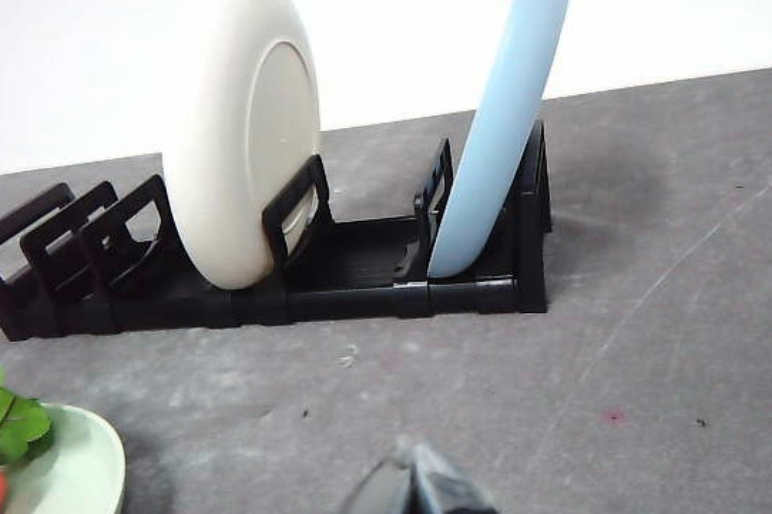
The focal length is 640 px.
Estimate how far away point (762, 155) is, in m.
0.493
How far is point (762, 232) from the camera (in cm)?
40.4
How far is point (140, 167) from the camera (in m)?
0.811
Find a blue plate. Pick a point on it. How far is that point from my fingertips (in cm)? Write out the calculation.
Where the fingertips would meet: pixel (413, 459), depth ~ 13.4 cm
Blue plate: pixel (509, 108), depth ~ 27.8 cm
Forward = object depth - fingertip depth = 27.8 - 13.4 = 14.4 cm
Right of the fingertips ~ 4.1 cm
Down from the fingertips ~ -12.4 cm
Distance = sqrt(forward**2 + right**2 + down**2) = sqrt(14.4**2 + 4.1**2 + (-12.4)**2) = 19.4 cm
